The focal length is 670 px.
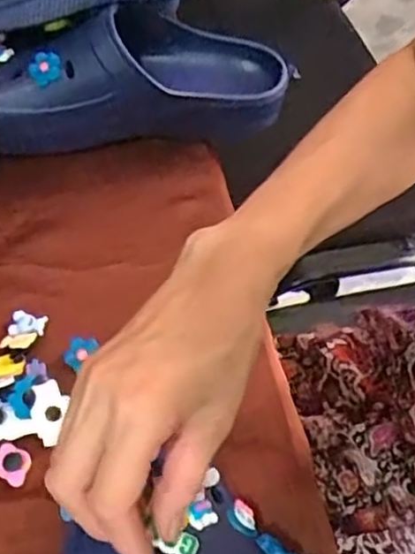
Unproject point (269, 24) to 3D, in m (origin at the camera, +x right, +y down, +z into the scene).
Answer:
(0.088, -0.363, 1.009)

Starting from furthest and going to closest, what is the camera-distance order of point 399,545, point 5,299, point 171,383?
point 5,299
point 399,545
point 171,383

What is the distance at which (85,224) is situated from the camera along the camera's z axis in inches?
20.60

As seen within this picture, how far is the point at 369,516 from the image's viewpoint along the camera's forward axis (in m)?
0.428

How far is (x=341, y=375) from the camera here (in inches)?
20.09

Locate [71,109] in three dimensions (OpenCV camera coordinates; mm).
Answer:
(-109, -132, 535)

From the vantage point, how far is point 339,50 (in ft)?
3.586

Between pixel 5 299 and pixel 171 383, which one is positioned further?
pixel 5 299

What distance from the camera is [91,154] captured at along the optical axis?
0.557m

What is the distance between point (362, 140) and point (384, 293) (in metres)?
0.406

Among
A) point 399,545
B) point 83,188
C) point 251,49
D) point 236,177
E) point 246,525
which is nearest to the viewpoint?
point 246,525

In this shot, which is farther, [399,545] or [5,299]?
[5,299]

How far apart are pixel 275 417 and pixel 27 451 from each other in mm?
161

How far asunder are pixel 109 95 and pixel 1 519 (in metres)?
0.328

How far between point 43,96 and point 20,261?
0.434ft

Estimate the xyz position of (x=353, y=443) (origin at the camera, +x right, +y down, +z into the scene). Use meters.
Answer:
(0.099, 0.114, 0.454)

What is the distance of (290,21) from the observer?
1.024m

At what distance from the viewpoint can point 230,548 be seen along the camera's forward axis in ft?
1.036

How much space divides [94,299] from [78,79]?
173 mm

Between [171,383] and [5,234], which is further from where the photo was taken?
[5,234]

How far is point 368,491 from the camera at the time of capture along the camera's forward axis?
1.440 feet

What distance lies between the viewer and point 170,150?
0.564m

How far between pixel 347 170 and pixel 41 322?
230 millimetres
